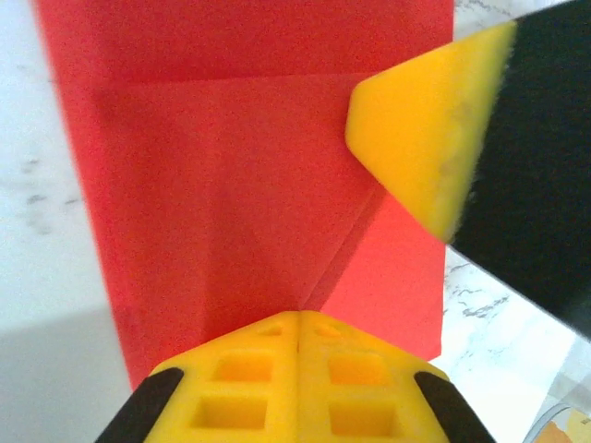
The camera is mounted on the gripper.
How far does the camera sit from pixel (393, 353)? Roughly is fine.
70 millimeters
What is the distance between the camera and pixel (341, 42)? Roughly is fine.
83 millimeters
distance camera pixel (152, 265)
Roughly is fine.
73 millimeters
